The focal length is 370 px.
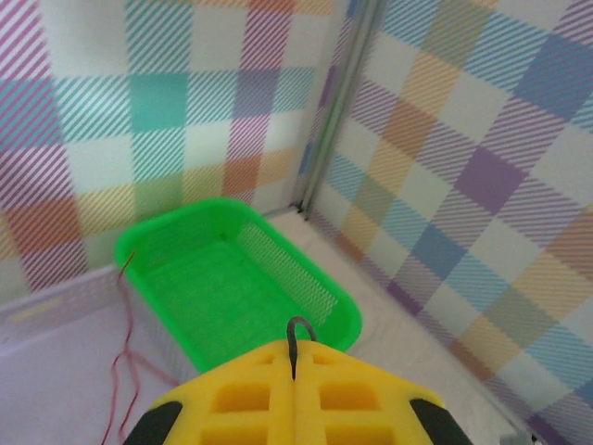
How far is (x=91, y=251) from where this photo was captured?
61.6 cm

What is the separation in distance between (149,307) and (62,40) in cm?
34.5

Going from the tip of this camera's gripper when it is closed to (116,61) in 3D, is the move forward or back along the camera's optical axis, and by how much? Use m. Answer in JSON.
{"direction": "forward", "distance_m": 0.361}

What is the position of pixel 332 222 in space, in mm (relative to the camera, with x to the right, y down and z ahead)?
(103, -4, 916)

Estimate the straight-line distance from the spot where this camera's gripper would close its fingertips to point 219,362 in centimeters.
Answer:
51.5

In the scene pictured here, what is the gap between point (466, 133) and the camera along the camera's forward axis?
2.005ft

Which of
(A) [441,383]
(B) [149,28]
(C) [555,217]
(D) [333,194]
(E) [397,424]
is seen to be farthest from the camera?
(D) [333,194]

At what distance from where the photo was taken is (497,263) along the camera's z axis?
634 mm

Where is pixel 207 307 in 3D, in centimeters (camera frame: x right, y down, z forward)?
(-14.6, 14.5, 63.1)

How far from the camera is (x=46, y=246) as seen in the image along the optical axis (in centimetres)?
55.4

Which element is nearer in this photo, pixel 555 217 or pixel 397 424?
pixel 397 424

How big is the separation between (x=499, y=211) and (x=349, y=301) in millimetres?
294

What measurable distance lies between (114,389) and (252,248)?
0.330m

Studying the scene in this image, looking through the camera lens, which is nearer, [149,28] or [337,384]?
[337,384]

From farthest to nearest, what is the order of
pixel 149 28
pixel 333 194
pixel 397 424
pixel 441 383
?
pixel 333 194 > pixel 441 383 > pixel 149 28 > pixel 397 424

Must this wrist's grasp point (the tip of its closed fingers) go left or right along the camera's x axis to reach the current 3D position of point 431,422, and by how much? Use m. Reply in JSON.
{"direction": "right", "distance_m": 0.022}

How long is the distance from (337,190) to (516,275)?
0.410m

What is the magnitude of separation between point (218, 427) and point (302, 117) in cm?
74.1

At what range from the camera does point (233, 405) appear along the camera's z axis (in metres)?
0.074

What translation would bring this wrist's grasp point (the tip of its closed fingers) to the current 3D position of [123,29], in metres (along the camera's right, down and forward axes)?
(-0.204, -0.271, 0.343)

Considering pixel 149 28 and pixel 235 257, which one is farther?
pixel 235 257

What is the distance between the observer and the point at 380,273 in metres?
0.846

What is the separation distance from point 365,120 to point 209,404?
75.2cm

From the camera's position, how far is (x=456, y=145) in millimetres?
630

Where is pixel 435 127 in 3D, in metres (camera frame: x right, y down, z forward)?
(0.258, -0.173, 0.650)

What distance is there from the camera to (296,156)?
825 millimetres

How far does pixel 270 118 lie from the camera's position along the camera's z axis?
694 mm
